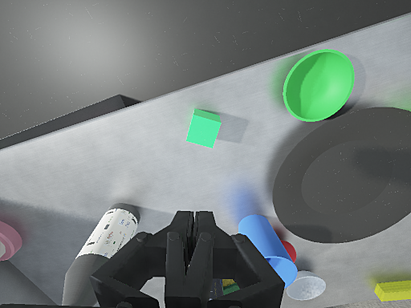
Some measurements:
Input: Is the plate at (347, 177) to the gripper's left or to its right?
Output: right
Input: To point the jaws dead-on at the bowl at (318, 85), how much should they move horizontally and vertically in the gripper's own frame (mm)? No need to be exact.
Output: right: 144 millimetres, then up: 63 millimetres
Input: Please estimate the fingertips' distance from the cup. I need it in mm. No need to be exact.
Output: 209 millimetres
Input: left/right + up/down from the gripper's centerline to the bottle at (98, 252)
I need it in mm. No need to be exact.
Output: left: 134 millimetres, then down: 132 millimetres
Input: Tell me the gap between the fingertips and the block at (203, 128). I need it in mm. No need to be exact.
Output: 149 millimetres
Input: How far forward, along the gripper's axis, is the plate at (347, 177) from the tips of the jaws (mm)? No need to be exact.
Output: 192 millimetres
